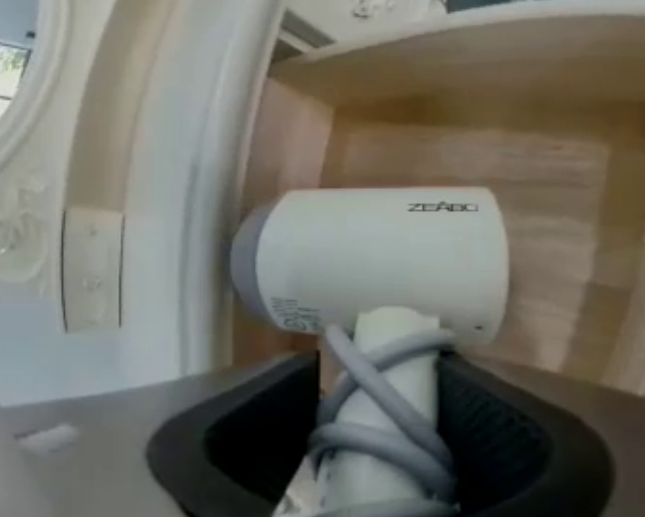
Of pixel (288, 310) and pixel (361, 429), which lies nearer to the camera?
=> pixel (361, 429)
Depth of pixel (317, 143) from the viewer, in cm?
=> 26.0
Relative to the camera, is the hair dryer at (381, 266) nearer than pixel (296, 98)?
=> yes
the camera and pixel (144, 97) more than 79 cm apart?
=> no
